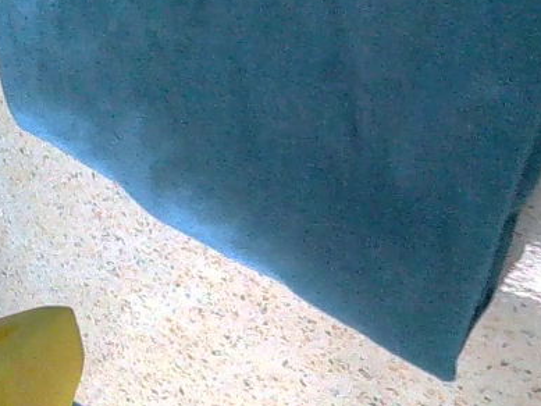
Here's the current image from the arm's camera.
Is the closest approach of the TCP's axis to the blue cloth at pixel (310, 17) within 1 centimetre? No.
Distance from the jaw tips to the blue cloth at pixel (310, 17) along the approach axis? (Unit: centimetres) 9.6 centimetres.
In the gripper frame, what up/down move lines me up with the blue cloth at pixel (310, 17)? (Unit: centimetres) Up 3.0 centimetres.
